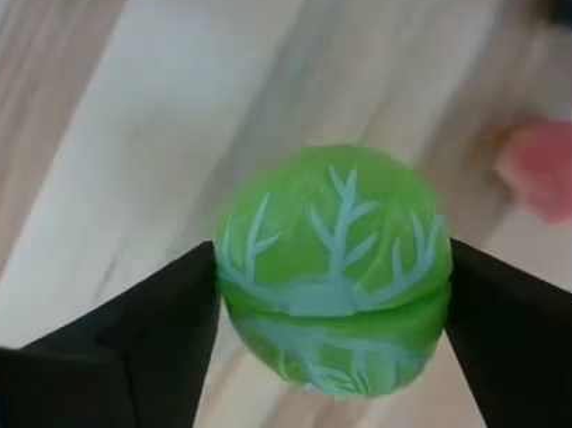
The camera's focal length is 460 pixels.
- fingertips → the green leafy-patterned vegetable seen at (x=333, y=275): 2.4 cm
